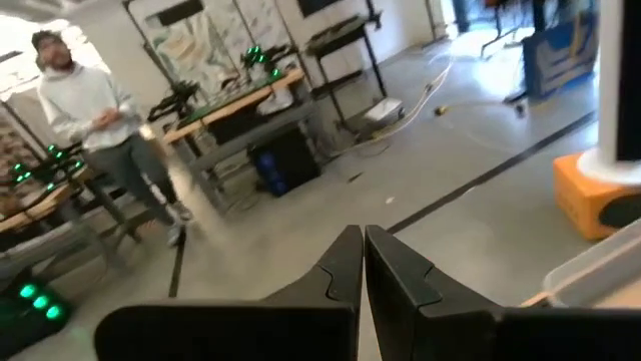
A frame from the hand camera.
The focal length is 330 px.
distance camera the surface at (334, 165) Approximately 286.8 cm.
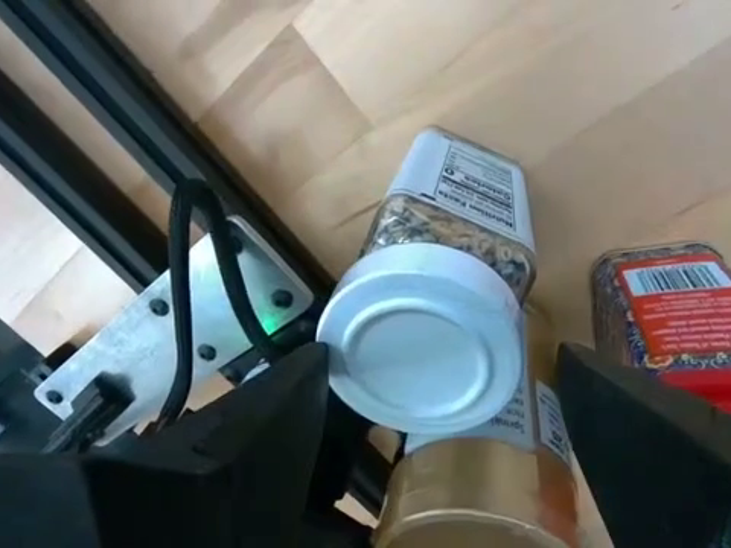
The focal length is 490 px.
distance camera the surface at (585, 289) Approximately 20.4 cm.
